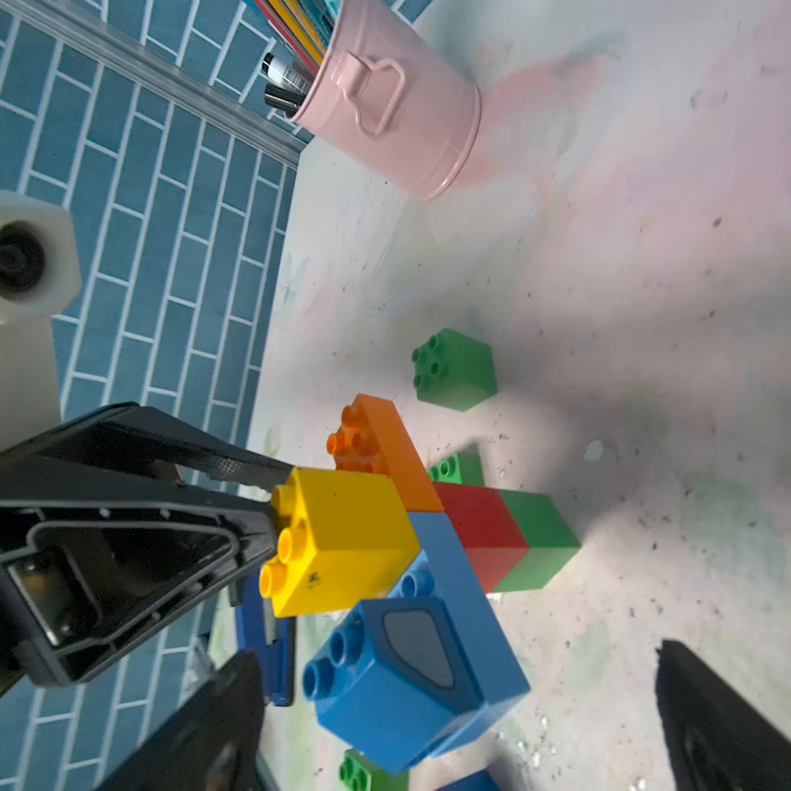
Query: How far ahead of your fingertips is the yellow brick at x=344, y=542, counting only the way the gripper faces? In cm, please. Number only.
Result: 4.1
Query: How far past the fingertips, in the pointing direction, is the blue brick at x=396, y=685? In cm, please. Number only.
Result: 0.9
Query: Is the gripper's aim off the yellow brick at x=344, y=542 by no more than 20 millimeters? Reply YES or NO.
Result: NO.
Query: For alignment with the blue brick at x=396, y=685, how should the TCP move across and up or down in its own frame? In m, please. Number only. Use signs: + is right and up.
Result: -0.014, -0.020
